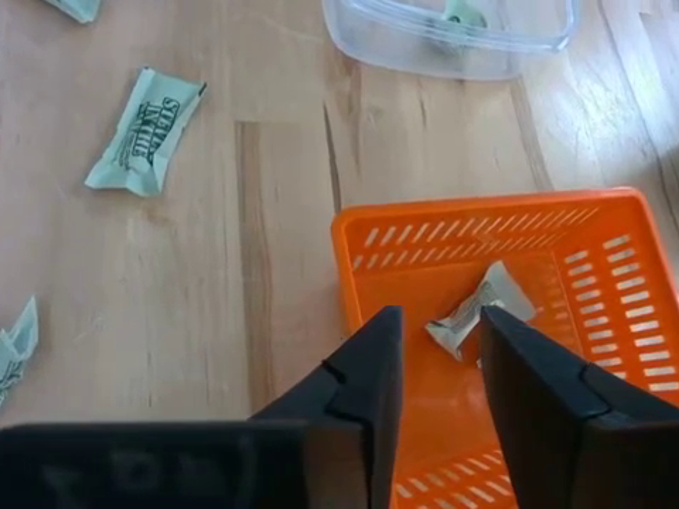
The fingertips will meet the packet at (132, 167) after a gripper-frame move of 0.124 m left, 0.022 m up and 0.093 m forward.
The orange basket at (575, 245) has a depth from the camera of 0.244 m.
With respect to the gripper tips, the lateral displacement of the orange basket at (575, 245) is 0.077 m right.
